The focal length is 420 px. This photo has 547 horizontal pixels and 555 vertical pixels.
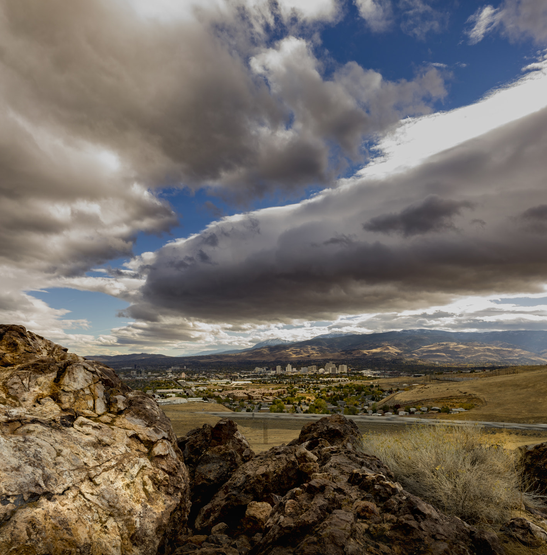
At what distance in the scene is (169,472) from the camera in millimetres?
7477

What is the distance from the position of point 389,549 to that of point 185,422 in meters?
37.3

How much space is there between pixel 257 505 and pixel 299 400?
209 feet

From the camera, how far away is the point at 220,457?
1179cm

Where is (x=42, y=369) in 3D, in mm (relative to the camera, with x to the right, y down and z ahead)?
(-4172, 1631, 7629)

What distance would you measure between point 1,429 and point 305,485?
5606 mm

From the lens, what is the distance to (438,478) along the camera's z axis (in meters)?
12.8

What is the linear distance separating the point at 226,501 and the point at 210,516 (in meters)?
0.43

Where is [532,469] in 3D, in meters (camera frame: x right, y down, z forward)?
(8.50, 6.26, 14.62)

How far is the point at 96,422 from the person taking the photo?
7.23 meters

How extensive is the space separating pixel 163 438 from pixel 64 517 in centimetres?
262

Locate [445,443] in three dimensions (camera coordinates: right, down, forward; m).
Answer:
(5.87, 5.64, 15.09)

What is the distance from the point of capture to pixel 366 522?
25.2 ft

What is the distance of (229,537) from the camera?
28.0ft

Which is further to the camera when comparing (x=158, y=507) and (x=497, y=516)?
(x=497, y=516)

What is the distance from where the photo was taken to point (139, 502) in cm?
650

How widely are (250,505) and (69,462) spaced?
443cm

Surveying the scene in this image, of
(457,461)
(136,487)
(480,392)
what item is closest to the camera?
(136,487)

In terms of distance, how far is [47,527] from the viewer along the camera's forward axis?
519cm

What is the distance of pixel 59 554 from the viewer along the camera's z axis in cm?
511

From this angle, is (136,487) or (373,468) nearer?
(136,487)

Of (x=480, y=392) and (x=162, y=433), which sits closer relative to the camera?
(x=162, y=433)

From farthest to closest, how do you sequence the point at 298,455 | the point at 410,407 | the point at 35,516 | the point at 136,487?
the point at 410,407 → the point at 298,455 → the point at 136,487 → the point at 35,516
